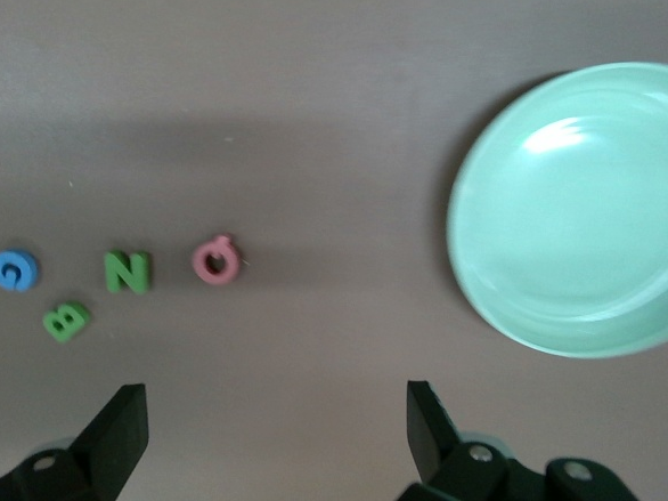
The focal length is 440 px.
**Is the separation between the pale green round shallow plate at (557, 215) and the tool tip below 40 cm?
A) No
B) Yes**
B

